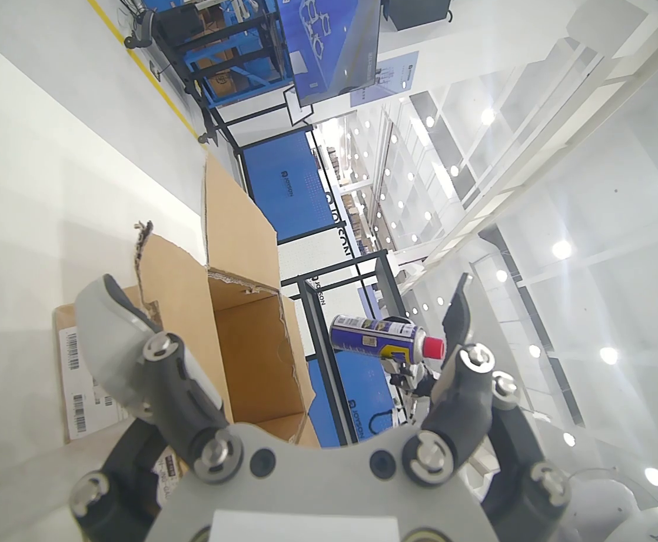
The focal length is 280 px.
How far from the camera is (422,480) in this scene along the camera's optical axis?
0.06 meters

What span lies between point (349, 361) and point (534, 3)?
176.45 inches

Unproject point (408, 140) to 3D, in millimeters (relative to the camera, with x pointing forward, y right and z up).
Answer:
(4890, 1407, 2296)

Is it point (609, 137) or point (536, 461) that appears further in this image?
point (609, 137)

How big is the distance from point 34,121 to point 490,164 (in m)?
5.29

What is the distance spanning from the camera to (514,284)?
486.7 centimetres

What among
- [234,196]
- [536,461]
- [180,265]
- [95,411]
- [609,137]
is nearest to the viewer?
[536,461]

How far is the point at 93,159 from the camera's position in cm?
35.4

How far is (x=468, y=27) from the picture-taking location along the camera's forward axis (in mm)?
2901

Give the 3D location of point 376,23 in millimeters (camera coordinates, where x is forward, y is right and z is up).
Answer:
(2118, 379, 1965)

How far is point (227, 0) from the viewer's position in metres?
1.95

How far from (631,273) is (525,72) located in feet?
10.25

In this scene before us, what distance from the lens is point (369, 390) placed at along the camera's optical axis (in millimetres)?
2982

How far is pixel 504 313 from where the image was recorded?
4848 millimetres

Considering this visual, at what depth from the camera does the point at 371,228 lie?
5405 mm

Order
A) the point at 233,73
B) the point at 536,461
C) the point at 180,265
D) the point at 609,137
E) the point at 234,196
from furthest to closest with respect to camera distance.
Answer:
the point at 609,137
the point at 233,73
the point at 234,196
the point at 180,265
the point at 536,461

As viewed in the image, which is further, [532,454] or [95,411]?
[95,411]

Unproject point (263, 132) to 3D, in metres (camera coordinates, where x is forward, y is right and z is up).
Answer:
(3.560, -0.847, 1.791)

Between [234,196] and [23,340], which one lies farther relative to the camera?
[234,196]

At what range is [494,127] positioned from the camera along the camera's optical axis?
427.4 centimetres

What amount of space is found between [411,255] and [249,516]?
5670 mm

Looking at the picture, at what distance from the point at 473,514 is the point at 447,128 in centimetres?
543.5
